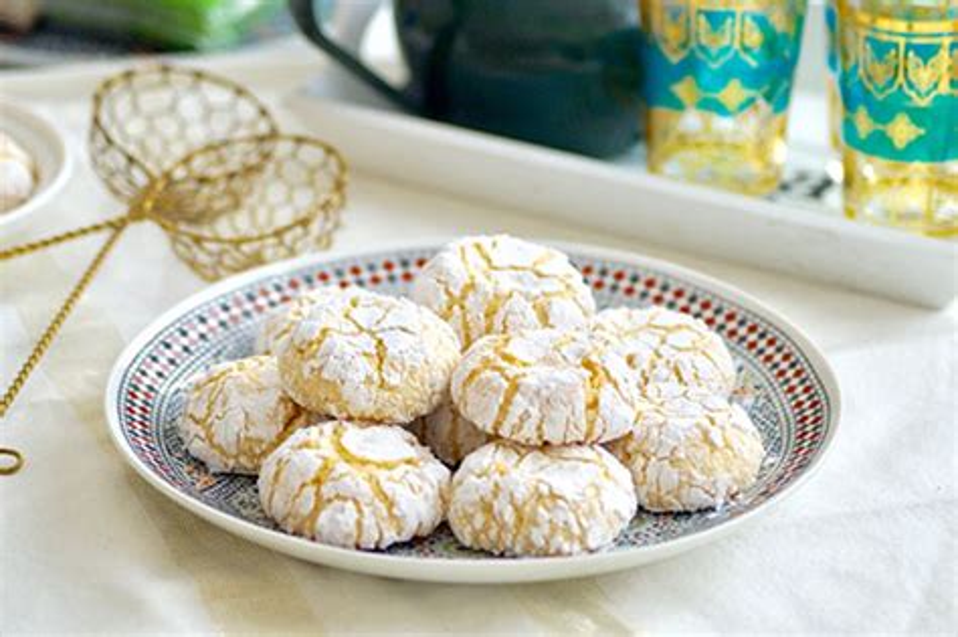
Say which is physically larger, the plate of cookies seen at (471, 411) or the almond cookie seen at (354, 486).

the plate of cookies

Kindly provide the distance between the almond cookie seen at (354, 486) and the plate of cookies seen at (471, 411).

about 39 mm

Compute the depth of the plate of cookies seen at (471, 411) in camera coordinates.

about 620 mm

